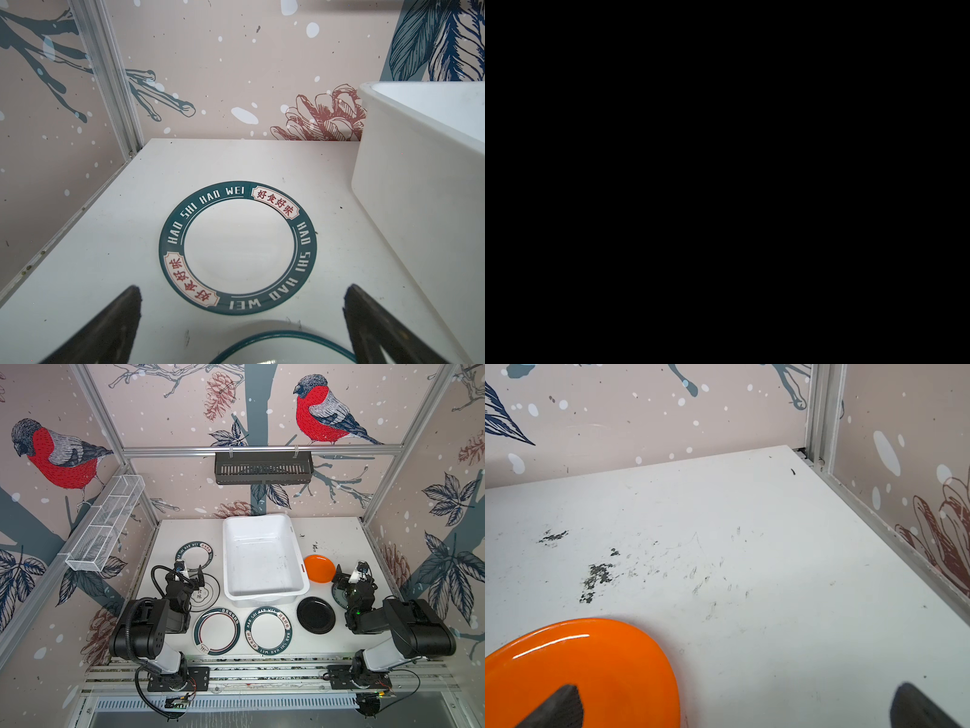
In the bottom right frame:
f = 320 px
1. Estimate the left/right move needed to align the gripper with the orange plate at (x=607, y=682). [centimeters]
8.3 centimetres left
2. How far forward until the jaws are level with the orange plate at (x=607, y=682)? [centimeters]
7.9 centimetres
